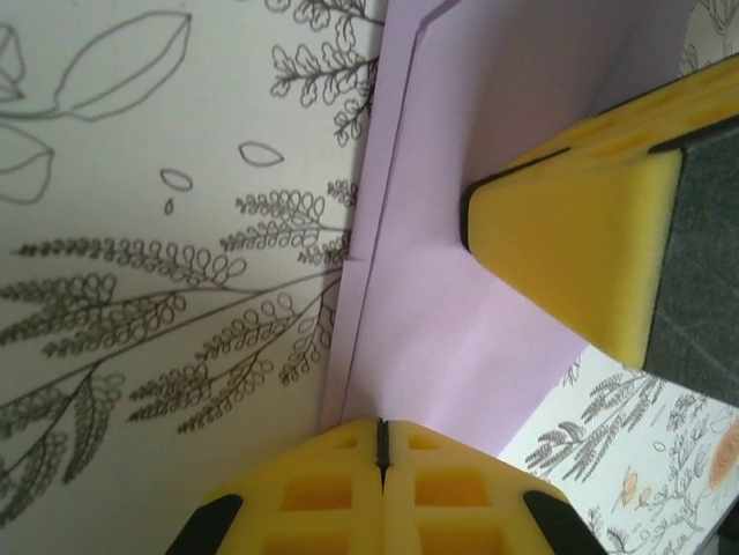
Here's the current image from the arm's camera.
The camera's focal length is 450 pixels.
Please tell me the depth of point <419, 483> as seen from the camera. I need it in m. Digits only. 0.071
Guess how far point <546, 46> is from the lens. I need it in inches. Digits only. 3.8
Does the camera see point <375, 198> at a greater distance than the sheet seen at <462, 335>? no
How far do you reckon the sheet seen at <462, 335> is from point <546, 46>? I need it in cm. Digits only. 6.6
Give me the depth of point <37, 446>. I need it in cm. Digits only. 6.3
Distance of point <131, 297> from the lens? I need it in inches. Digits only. 2.6
